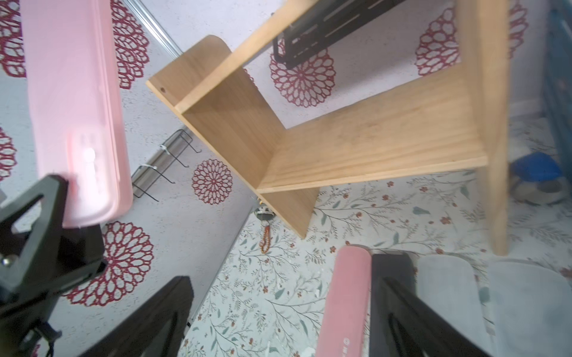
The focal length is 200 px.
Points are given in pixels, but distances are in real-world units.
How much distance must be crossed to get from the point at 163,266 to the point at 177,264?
41 mm

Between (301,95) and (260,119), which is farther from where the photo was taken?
(301,95)

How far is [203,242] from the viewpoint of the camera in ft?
2.475

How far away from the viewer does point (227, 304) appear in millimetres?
579

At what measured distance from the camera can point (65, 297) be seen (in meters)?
0.496

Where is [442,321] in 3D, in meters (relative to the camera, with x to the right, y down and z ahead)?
(0.054, 0.047, 0.068)

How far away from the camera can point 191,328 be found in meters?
0.600

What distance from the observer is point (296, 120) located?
737mm

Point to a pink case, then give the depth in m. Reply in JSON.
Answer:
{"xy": [343, 294], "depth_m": 0.407}

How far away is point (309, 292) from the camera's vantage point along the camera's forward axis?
461 millimetres

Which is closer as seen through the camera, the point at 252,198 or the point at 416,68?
the point at 416,68

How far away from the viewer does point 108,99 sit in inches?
7.33

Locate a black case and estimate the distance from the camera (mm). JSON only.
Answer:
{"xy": [389, 268], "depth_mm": 375}

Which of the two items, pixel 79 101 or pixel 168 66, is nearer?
pixel 79 101

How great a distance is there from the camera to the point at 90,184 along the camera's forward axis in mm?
183

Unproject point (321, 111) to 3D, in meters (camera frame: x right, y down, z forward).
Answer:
(0.127, -0.198, 0.667)

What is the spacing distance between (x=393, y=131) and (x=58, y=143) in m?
0.400

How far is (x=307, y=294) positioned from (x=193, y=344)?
1.231 feet

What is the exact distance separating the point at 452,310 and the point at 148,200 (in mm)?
775
